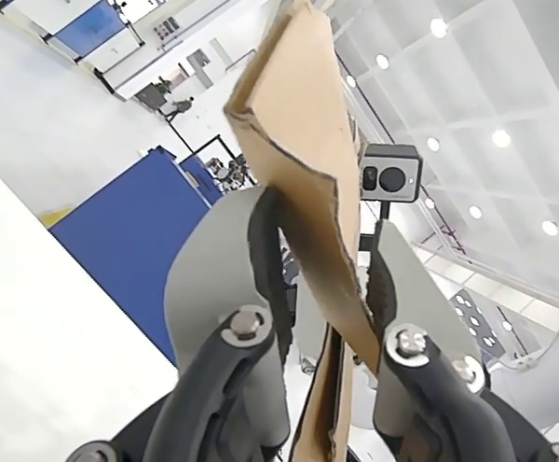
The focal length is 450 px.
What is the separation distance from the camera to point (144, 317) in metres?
1.520

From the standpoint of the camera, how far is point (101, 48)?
19.787 ft

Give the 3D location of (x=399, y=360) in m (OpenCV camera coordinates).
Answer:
(0.022, 0.024, 0.081)

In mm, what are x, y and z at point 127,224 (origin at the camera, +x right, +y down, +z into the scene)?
(-491, -21, 1498)

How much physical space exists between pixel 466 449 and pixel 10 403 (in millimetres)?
418

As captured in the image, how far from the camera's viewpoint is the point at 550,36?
3.564 meters

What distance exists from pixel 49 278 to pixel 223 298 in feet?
1.812

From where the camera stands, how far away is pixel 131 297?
4.974ft

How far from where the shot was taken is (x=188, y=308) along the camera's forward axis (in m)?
0.098

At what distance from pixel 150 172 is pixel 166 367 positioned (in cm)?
93.9

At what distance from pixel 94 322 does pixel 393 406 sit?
0.578m

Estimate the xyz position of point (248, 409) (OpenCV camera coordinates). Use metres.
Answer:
(-0.006, 0.034, 0.085)

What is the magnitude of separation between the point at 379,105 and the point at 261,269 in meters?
7.396

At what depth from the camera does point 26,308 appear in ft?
1.623

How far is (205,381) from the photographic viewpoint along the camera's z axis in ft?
0.258

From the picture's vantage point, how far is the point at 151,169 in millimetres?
1492

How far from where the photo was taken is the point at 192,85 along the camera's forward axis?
22.097 ft
